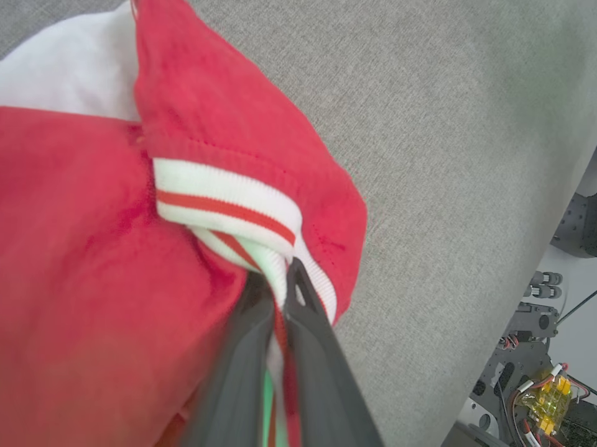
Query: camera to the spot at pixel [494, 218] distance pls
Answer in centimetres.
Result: I'd say 21.0 cm.
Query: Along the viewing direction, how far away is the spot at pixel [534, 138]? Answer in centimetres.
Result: Around 22.9 cm.
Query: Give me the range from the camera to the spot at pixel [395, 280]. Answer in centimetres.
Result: Roughly 17.4 cm from the viewpoint.
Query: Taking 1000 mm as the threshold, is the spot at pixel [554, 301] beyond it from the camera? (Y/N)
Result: N
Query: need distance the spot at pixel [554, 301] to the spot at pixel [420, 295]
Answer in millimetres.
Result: roughly 466 mm
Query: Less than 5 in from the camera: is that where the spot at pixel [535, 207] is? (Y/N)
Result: N
